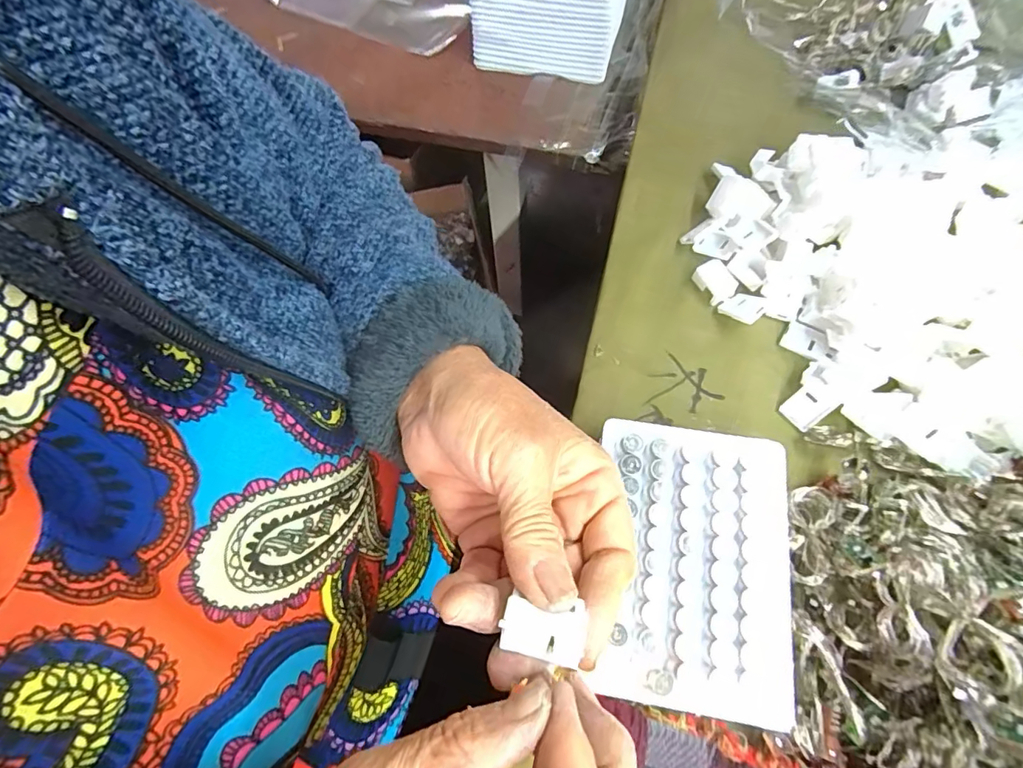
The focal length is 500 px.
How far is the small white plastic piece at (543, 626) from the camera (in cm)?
16.3
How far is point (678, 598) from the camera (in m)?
0.240
